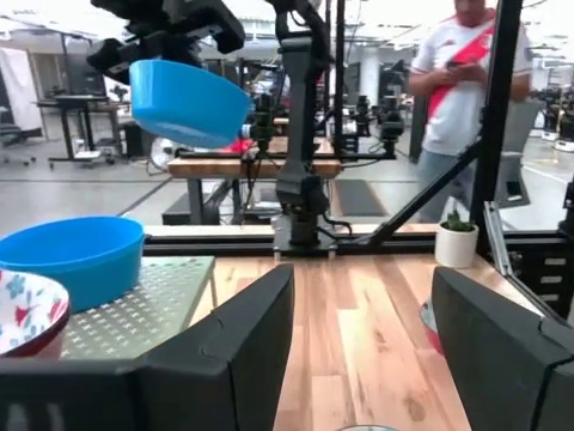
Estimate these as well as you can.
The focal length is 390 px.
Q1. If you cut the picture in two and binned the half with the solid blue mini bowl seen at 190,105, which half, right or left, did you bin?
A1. Left.

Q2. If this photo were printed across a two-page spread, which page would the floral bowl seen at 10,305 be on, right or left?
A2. Left.

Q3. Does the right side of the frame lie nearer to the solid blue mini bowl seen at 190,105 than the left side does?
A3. No.

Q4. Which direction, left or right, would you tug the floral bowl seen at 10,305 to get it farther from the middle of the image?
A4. Left.

